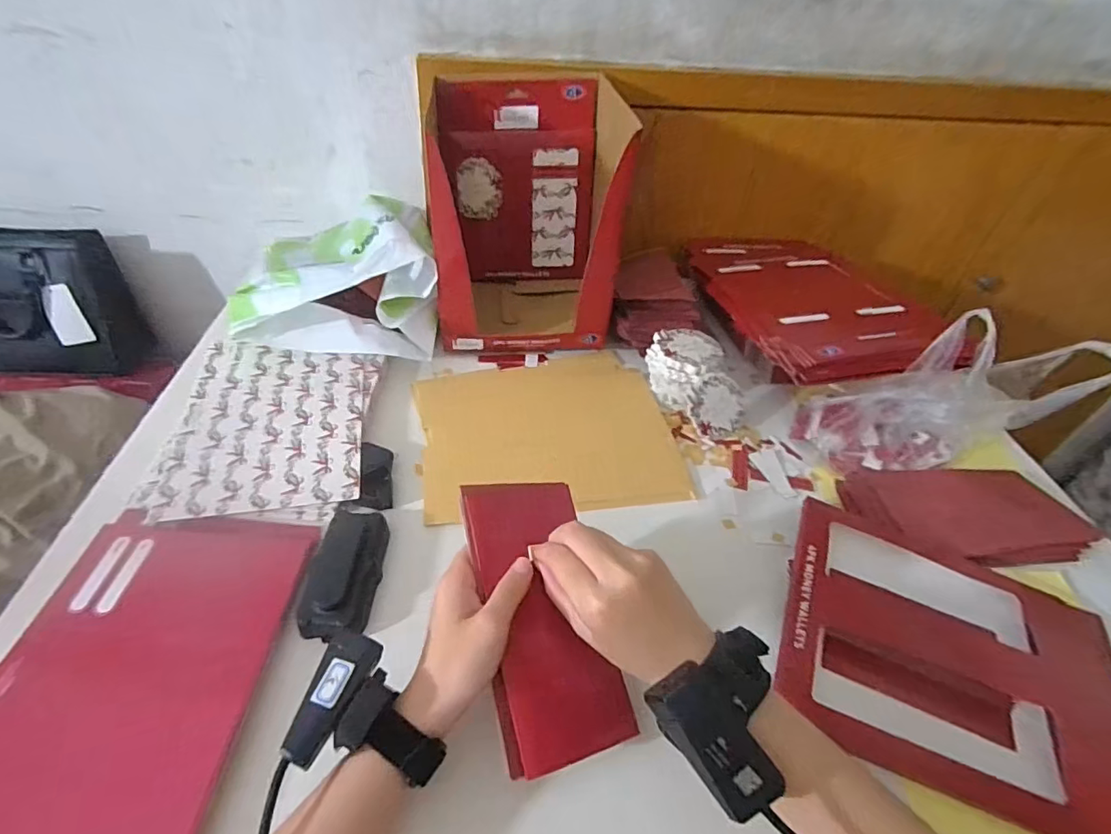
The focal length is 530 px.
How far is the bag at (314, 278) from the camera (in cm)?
64.7
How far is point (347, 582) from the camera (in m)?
0.412
